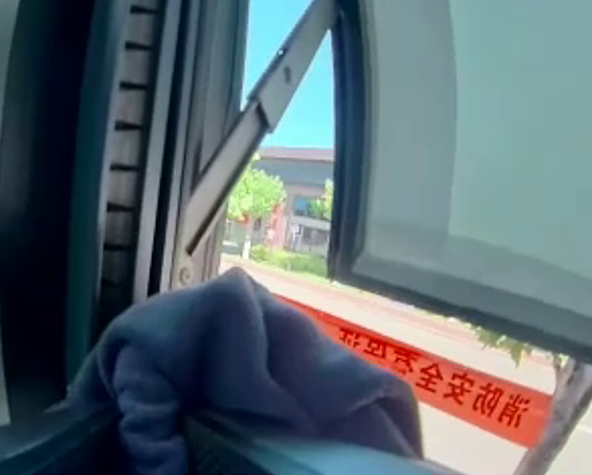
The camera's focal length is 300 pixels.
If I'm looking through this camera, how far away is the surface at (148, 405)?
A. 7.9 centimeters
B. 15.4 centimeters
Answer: A
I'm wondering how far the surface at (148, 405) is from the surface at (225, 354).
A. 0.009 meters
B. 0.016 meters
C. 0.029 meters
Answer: C
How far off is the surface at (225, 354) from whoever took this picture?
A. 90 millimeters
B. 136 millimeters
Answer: A
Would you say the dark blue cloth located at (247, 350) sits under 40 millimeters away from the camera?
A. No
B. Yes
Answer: A
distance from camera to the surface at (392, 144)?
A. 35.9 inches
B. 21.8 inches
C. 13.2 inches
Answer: C
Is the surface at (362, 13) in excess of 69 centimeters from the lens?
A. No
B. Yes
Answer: A
